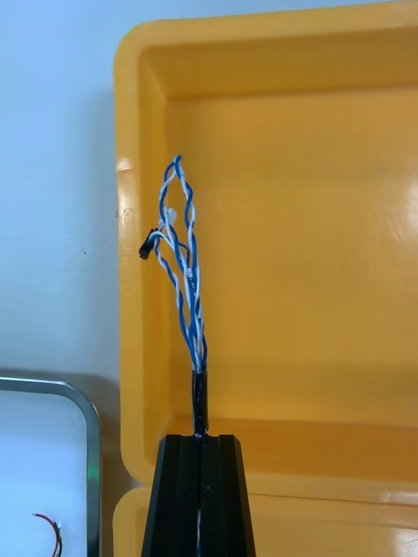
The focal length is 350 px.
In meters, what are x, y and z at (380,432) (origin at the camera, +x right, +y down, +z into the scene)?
(0.142, 0.123, 0.269)

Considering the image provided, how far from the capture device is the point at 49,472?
309 mm

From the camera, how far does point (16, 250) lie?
306 mm

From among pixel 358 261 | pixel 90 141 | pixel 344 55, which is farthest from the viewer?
pixel 90 141

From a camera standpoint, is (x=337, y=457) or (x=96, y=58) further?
(x=96, y=58)

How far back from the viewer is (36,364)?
0.310m

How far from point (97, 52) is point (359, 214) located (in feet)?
0.837

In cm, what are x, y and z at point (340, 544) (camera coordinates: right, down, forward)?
(11.7, 22.4, 28.6)

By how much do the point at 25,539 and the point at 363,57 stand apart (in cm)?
48.3

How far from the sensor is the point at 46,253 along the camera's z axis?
0.303m

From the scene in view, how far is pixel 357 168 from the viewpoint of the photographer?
26.7 cm

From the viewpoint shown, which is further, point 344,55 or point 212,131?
point 212,131

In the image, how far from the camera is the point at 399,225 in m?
0.266

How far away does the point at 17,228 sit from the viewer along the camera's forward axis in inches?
12.00

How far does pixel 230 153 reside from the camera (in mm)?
277

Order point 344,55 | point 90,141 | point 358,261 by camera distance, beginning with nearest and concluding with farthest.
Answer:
point 344,55, point 358,261, point 90,141

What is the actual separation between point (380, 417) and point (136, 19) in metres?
0.385

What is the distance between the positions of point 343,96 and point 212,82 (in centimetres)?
10.3

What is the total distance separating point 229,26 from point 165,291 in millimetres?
189

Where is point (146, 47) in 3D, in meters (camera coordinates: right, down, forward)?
(-0.035, -0.146, 0.214)

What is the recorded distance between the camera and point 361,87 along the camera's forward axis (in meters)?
0.261

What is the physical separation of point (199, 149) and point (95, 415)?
0.230 meters

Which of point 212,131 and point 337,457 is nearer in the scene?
point 337,457
